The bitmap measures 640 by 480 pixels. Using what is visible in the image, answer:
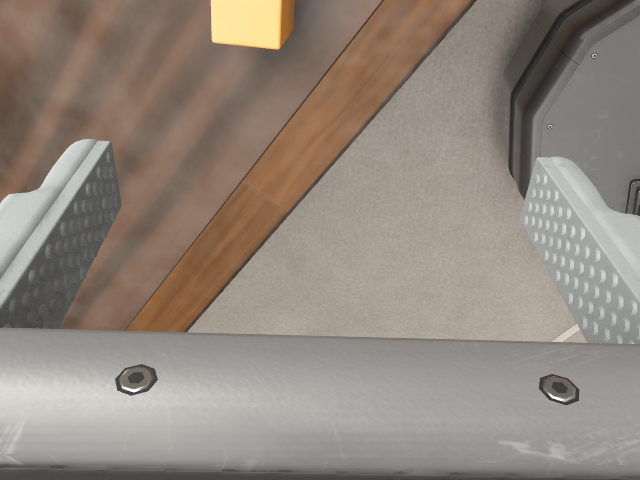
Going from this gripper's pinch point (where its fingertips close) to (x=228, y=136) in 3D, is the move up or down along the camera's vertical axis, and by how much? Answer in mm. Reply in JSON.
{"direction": "up", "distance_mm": 58}

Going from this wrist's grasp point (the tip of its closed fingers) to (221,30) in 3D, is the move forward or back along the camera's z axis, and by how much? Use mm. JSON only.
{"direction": "forward", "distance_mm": 176}

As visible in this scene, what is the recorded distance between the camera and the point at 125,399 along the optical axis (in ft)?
0.224

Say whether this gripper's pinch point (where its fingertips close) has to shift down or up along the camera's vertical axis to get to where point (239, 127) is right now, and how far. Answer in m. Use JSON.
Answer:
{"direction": "up", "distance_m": 0.063}

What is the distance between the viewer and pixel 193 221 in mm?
470

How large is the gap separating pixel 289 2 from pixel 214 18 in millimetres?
47

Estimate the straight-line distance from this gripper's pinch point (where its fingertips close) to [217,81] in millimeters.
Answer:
270

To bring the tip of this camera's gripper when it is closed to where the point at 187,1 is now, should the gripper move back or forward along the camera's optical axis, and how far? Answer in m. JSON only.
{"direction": "forward", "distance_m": 0.219}

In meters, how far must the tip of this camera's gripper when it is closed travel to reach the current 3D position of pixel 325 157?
1.114

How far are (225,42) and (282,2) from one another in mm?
40

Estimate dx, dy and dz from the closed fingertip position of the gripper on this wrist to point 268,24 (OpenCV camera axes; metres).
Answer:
(-0.030, -0.104, 0.171)

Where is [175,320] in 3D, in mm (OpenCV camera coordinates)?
(-375, 209, 1563)

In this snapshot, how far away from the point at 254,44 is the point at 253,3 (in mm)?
22

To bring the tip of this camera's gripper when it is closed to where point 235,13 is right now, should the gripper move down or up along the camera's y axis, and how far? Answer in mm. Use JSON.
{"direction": "up", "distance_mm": 110}

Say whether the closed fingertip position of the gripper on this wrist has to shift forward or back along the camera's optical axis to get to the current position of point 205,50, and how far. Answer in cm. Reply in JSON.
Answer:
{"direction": "forward", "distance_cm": 23.4}

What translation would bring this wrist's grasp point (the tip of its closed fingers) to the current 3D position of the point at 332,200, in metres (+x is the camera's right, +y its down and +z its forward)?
(0.026, -0.070, 1.140)

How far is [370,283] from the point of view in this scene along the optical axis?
4.622ft

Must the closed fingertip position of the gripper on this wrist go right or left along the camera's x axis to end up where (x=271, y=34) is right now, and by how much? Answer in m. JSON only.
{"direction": "left", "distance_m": 0.028}

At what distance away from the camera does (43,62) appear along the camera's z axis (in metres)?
0.415

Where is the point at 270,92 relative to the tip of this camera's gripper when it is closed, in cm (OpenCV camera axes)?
(-3.5, -8.4, 24.4)
